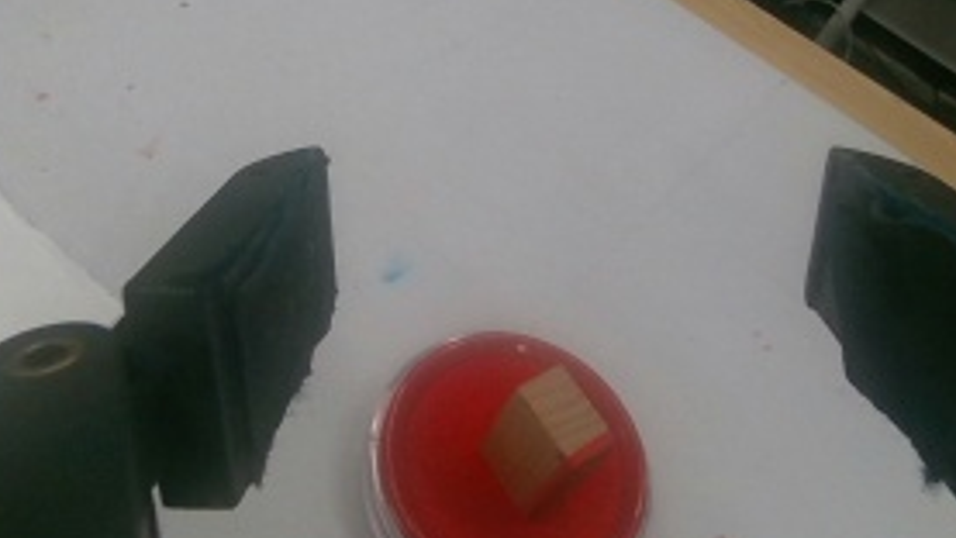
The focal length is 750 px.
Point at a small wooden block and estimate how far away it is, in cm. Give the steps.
Location: (547, 443)
Opposite edges: (511, 397), (571, 477)
Apparent span = sqrt((571 - 511)^2 + (477 - 397)^2) = 100 px
True span: about 2.3 cm
Distance = focal length * true span / apparent span = 750 * 2.3 / 100 = 17.2 cm
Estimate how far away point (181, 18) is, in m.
0.31
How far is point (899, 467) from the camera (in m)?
0.26
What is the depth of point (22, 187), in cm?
23.4
